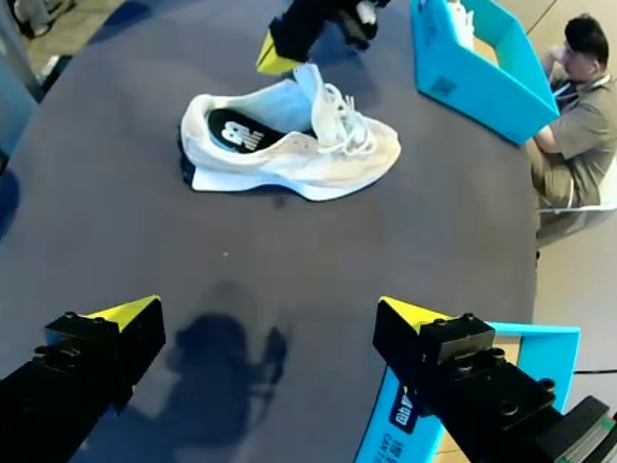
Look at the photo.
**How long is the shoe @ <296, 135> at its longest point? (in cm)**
24.8 cm or so.

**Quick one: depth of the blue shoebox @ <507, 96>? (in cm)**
That's 40.7 cm.

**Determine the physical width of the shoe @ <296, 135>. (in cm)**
About 14.1 cm.

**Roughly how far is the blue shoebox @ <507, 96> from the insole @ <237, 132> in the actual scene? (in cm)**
~50.0 cm

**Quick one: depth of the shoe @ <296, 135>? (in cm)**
29.0 cm or so.

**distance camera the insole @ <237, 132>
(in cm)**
Close to 32.7 cm.

